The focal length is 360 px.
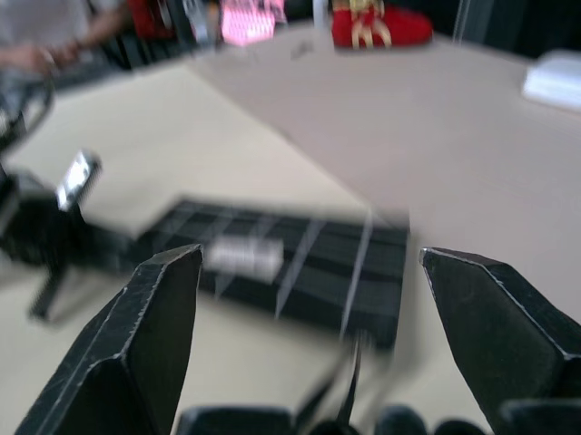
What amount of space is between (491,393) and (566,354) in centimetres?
2.2

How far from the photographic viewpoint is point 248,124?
1.558 feet

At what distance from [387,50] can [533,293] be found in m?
0.673

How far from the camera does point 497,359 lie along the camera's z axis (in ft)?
0.232

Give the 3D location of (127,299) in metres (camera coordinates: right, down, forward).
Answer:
(-0.031, 0.016, 0.069)

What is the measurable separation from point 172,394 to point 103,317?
0.83 inches

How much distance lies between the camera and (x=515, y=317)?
6.6 cm

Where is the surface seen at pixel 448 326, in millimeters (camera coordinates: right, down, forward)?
(41, 28, 90)

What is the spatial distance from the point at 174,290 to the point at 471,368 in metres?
0.069

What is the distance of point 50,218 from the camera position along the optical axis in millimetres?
238

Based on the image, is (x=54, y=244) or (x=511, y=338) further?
(x=54, y=244)

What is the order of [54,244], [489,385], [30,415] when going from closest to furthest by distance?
[30,415] < [489,385] < [54,244]

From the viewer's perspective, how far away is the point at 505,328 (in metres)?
0.069

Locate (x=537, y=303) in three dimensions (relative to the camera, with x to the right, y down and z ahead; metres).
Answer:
(0.048, 0.016, 0.068)

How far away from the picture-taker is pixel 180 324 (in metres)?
0.080

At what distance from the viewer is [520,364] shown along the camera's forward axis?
0.065 meters

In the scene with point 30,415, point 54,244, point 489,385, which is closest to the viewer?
point 30,415

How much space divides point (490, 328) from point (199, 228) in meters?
0.230

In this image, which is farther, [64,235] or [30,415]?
[64,235]

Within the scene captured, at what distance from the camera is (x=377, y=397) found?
0.178 m

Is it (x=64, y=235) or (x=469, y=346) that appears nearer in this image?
(x=469, y=346)

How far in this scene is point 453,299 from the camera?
0.088 meters
